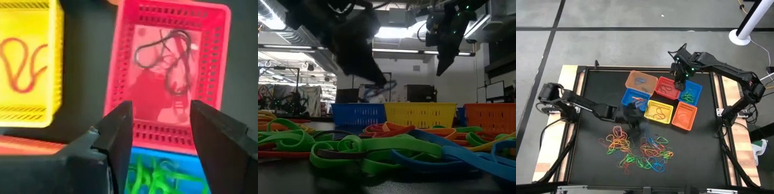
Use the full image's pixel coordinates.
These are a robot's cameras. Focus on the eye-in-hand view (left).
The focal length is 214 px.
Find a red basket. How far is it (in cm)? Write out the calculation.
Location: (216, 56)
Endpoints: (156, 149), (176, 1)
Apparent size = sqrt((176 - 156)^2 + (149 - 1)^2) = 149 px
Real size: about 15.0 cm
Distance = focal length * real size / apparent size = 214 * 15.0 / 149 = 21.5 cm
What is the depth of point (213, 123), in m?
0.078
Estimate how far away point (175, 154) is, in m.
0.215
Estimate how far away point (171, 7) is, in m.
0.223
